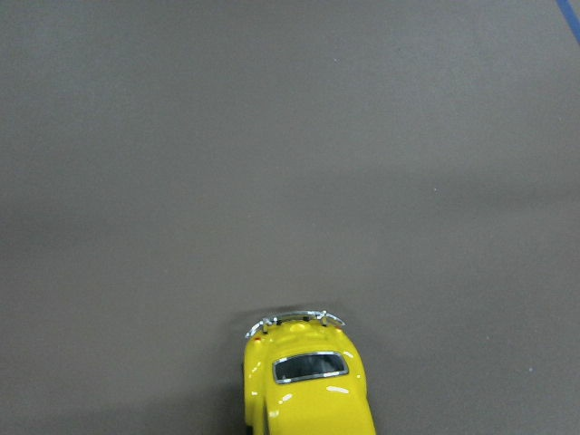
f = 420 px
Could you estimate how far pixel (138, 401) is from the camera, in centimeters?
about 16.6 cm
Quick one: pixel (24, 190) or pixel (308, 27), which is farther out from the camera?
pixel (308, 27)
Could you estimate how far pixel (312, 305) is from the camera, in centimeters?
about 19.0 cm
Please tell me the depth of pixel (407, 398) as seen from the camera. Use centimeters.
about 17.8 cm
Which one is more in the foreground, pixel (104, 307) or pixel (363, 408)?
pixel (363, 408)
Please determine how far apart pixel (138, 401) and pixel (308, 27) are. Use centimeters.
about 22.8 cm
